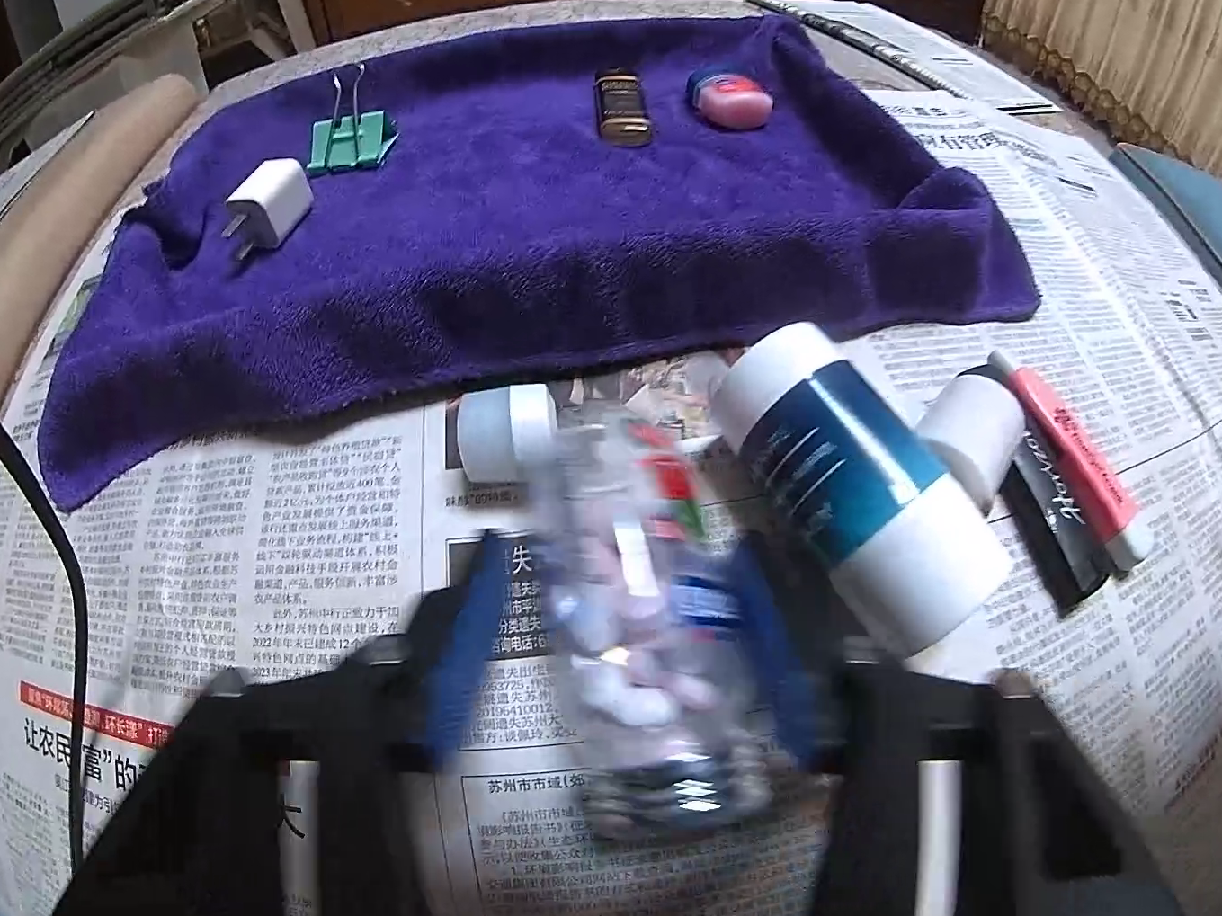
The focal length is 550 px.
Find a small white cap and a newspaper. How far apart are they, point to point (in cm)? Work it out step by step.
Small white cap: at (504, 426), depth ~ 12.2 cm
Newspaper: at (265, 552), depth ~ 12.3 cm
Offset across the image ~ 7.7 cm
Depth offset = 12.3 - 12.2 = 0.1 cm
Total distance = sqrt(offset across the image**2 + depth offset**2) = sqrt(7.7**2 + 0.1**2) = 7.7 cm
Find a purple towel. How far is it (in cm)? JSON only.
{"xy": [495, 216], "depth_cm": 19.3}
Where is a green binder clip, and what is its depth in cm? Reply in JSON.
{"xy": [355, 142], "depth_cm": 21.6}
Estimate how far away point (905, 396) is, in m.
0.152
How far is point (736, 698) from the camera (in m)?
0.084
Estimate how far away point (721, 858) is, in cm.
8.5
